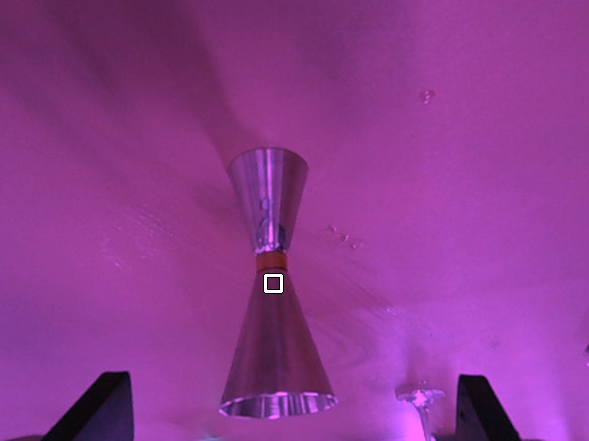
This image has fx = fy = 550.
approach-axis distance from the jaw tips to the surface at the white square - 0.08m.
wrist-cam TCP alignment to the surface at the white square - 0.01m left, then 0.02m up.
